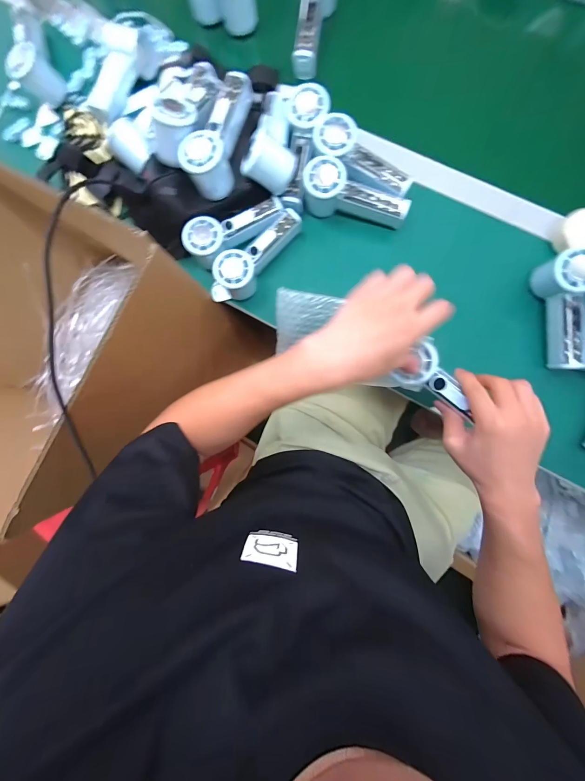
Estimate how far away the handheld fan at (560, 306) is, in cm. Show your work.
Endpoints: (565, 250), (565, 370)
Real size ≈ 16.2 cm
Size in the image = 370 - 250 = 120 px
Focal length ≈ 300 px
Distance from the camera = focal length * real size / size in the image = 300 * 16.2 / 120 = 40.5 cm
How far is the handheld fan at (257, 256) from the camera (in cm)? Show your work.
Endpoints: (287, 208), (217, 302)
Real size ≈ 18.1 cm
Size in the image = sqrt((287 - 217)^2 + (302 - 208)^2) = 117 px
Distance from the camera = focal length * real size / size in the image = 300 * 18.1 / 117 = 46.4 cm
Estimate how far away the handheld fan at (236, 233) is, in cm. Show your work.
Endpoints: (193, 258), (278, 198)
Real size ≈ 15.8 cm
Size in the image = sqrt((278 - 193)^2 + (258 - 198)^2) = 104 px
Distance from the camera = focal length * real size / size in the image = 300 * 15.8 / 104 = 45.6 cm
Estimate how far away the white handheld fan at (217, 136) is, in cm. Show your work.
Endpoints: (235, 71), (206, 199)
Real size ≈ 18.3 cm
Size in the image = sqrt((235 - 206)^2 + (199 - 71)^2) = 131 px
Distance from the camera = focal length * real size / size in the image = 300 * 18.3 / 131 = 41.9 cm
